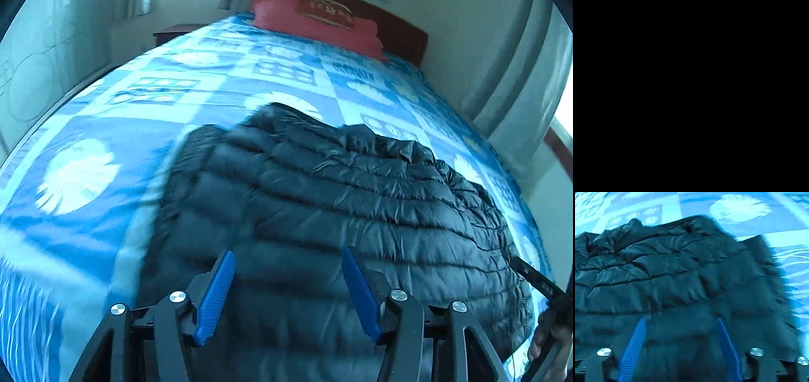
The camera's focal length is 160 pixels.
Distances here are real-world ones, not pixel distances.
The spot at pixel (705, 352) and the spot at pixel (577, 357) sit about 12.3 centimetres from each other.
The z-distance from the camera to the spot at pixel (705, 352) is 12.5 centimetres.
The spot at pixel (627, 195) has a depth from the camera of 49.8 centimetres.
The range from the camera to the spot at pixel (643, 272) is 17.6 centimetres.
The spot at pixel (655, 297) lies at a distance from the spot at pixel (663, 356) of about 5.9 centimetres.
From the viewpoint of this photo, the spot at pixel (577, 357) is 12.1 centimetres away.
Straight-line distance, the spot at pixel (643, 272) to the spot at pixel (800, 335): 19.1 centimetres.
